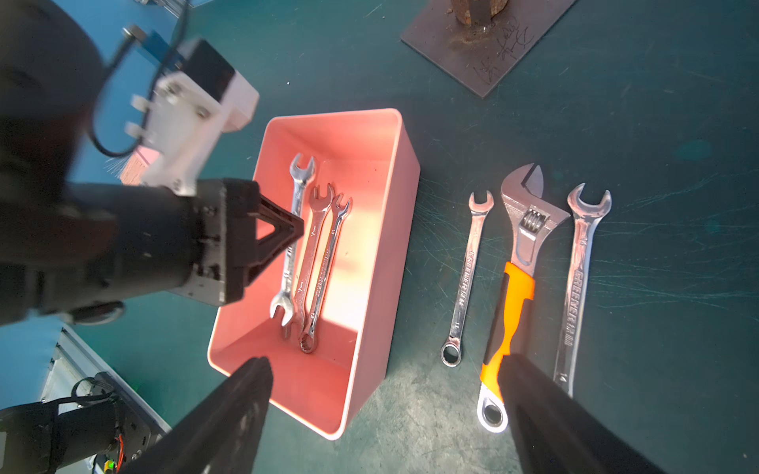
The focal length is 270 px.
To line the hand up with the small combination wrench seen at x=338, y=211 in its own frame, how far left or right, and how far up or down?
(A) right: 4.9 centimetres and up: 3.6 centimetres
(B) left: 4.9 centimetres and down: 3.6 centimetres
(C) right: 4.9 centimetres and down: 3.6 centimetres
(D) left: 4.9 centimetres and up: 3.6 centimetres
(B) left: 4.9 centimetres and down: 3.6 centimetres
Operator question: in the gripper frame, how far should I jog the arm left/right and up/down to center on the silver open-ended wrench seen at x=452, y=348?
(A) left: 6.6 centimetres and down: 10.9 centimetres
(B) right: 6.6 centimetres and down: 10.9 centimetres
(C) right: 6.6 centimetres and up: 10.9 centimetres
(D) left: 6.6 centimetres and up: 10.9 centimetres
(B) right: 6.6 centimetres and down: 10.9 centimetres
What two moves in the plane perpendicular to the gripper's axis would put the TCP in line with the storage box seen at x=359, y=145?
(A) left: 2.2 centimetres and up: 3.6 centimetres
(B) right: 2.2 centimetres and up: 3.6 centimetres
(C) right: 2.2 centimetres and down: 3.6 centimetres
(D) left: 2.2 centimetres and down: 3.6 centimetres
(A) left: 2.2 centimetres and up: 3.6 centimetres
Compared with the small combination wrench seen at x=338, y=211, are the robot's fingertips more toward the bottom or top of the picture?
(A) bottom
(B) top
(A) bottom
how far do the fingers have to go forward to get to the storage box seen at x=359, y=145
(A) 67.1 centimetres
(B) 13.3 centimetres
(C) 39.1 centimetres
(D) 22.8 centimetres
(D) 22.8 centimetres
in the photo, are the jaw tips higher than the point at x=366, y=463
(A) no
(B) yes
(B) yes
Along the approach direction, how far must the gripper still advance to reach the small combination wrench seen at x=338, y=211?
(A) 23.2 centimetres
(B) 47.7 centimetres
(A) 23.2 centimetres
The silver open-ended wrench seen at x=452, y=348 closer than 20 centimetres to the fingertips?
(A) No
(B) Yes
(B) Yes
